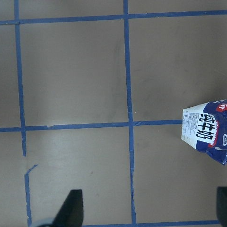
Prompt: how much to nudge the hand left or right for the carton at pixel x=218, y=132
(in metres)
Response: 0.123 right

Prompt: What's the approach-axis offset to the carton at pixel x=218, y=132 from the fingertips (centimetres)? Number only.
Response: 18.5

